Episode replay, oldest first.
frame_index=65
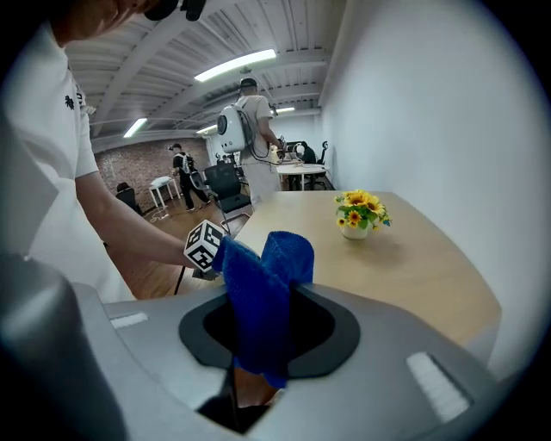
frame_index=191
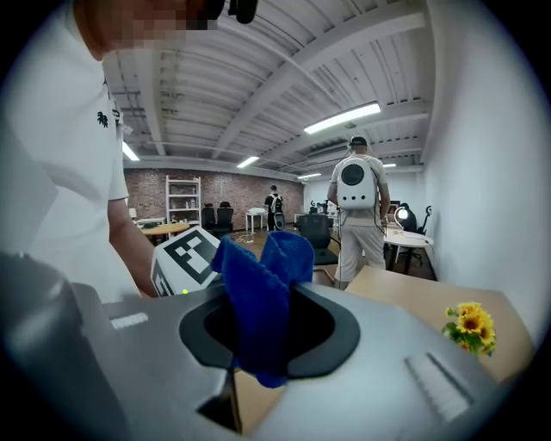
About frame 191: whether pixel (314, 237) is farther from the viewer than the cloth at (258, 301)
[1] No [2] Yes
2

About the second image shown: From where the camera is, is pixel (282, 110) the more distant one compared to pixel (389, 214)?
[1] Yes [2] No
2

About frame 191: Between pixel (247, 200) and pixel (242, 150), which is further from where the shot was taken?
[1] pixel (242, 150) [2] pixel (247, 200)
2

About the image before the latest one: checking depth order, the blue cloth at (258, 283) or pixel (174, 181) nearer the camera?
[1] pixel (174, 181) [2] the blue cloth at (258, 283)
2

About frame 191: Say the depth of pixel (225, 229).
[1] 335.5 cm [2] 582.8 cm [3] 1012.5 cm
1

